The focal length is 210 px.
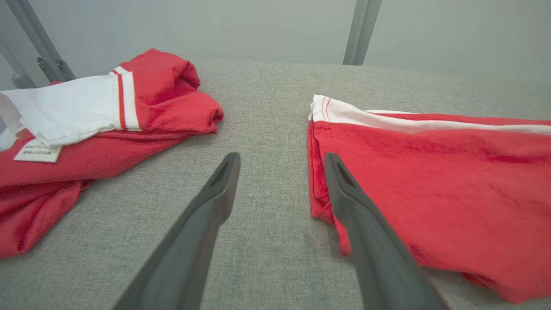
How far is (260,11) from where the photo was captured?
572mm

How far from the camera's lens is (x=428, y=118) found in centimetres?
21.0

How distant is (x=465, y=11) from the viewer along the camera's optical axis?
1.782 feet

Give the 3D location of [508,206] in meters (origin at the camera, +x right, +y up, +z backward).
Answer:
(0.167, -0.037, -0.143)

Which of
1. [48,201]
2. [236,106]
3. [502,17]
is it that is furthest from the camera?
[502,17]

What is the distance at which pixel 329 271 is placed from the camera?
13.7 centimetres

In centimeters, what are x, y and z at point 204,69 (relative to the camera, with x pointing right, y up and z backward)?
(-11.3, 13.6, -33.3)

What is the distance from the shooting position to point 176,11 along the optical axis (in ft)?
1.900

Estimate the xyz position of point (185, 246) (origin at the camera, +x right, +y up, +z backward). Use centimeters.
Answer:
(-2.6, -2.7, -6.3)

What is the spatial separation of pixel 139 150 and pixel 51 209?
7.2cm

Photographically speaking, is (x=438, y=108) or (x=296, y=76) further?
(x=296, y=76)

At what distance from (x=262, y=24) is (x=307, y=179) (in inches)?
22.72

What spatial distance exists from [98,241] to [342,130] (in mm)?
217

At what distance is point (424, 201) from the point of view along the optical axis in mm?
156

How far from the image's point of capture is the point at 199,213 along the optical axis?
0.237ft

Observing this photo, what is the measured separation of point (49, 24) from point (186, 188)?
88.2 centimetres

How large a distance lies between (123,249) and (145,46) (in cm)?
72.1

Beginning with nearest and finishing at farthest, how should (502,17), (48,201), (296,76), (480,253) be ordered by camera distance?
(480,253), (48,201), (296,76), (502,17)

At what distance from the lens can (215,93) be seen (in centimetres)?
27.4

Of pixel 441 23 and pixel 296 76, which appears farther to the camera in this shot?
pixel 441 23

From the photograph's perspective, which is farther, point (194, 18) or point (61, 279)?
point (194, 18)

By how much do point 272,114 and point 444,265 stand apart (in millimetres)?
192

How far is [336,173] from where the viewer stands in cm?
9.0
